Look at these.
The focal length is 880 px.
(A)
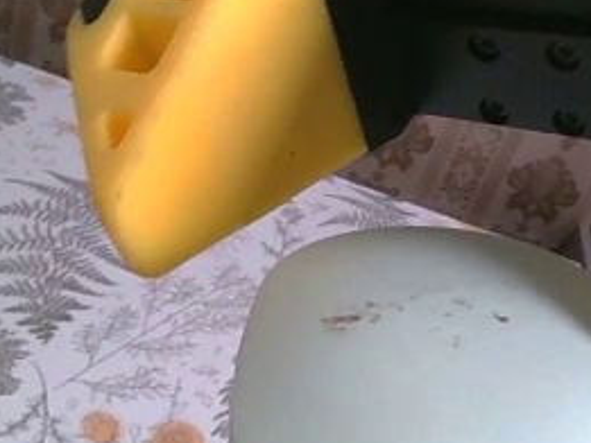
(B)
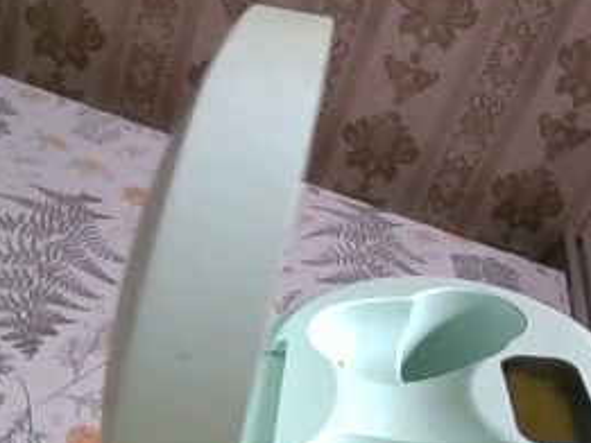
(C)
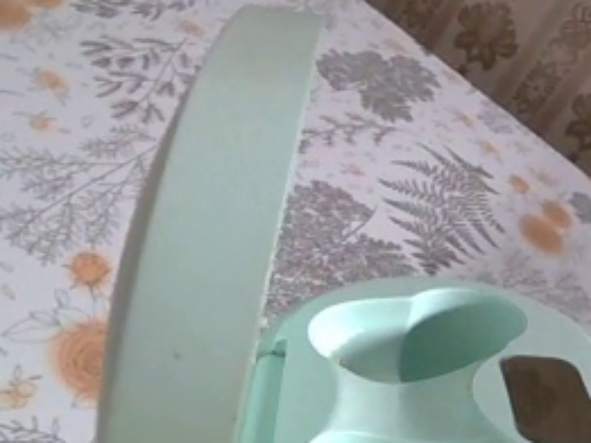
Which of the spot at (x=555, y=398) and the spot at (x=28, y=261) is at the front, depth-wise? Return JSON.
{"result": "spot at (x=555, y=398)"}
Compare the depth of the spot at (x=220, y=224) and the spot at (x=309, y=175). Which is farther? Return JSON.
{"result": "spot at (x=309, y=175)"}
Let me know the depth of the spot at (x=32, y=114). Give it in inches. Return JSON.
{"result_in": 20.9}
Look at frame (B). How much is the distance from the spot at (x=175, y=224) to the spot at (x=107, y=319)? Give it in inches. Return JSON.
{"result_in": 19.7}
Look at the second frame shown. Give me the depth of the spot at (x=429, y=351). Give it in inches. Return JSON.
{"result_in": 4.1}
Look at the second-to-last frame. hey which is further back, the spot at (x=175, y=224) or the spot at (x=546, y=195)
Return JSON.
{"result": "spot at (x=546, y=195)"}
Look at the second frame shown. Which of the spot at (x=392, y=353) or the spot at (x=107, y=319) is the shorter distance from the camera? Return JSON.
{"result": "spot at (x=392, y=353)"}
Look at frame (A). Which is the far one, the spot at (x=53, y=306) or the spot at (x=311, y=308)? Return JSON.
{"result": "spot at (x=53, y=306)"}
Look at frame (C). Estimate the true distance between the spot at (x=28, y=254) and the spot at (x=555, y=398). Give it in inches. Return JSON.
{"result_in": 16.0}
